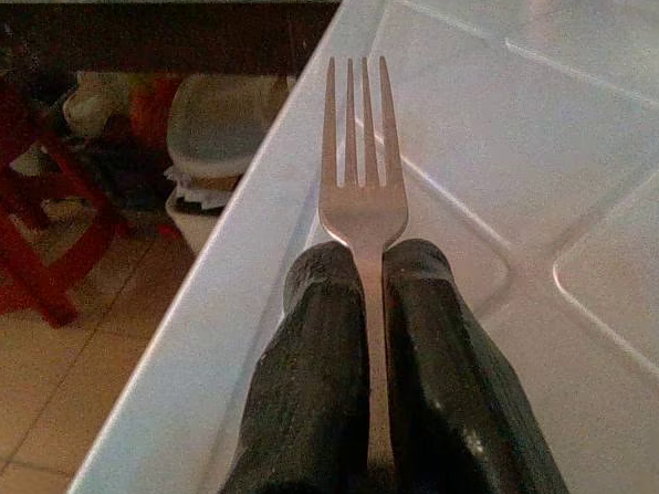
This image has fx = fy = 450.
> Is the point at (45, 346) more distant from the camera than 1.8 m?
No
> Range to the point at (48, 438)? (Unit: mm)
840
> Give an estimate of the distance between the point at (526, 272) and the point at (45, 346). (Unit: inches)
41
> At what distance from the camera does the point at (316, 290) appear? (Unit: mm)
74
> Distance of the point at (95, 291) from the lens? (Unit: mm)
987
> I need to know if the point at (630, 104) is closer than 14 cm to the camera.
No
